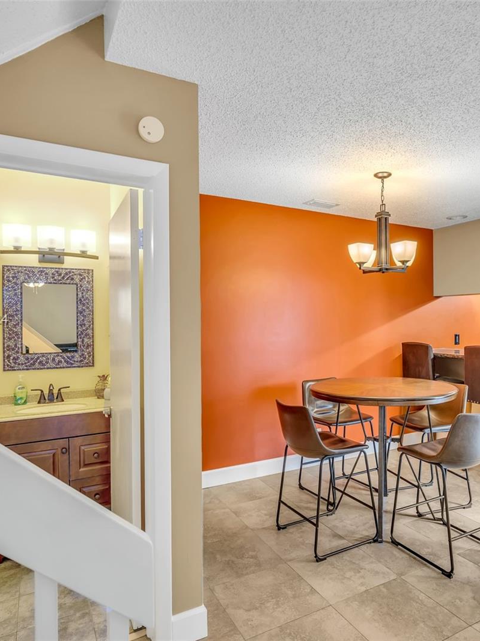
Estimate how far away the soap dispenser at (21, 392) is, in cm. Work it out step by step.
Edges: (20, 375), (18, 405)
Physical size ≈ 20.4 cm
Size in the image = sqrt((20 - 18)^2 + (405 - 375)^2) = 30 px
Focal length ≈ 460 px
Distance from the camera = focal length * physical size / size in the image = 460 * 20.4 / 30 = 312.8 cm
